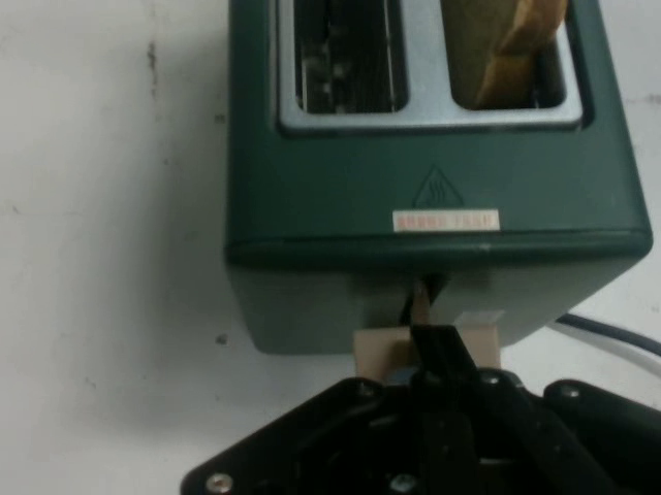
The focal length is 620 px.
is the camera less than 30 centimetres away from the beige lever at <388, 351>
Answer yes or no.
Yes
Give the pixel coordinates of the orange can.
Not in the image
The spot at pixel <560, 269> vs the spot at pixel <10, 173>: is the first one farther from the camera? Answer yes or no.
No
